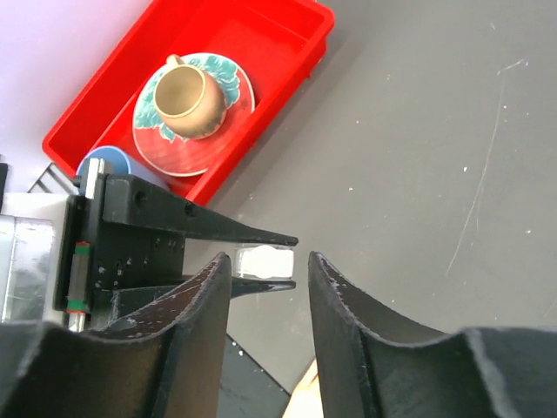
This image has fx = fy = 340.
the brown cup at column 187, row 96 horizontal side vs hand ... left
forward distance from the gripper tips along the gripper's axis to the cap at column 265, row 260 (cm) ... 2.6
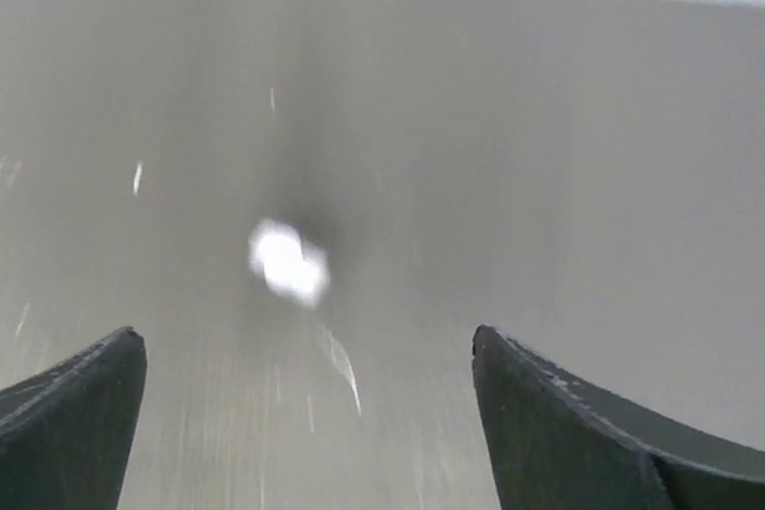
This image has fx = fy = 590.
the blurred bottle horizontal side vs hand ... left
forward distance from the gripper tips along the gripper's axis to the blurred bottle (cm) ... 10.0
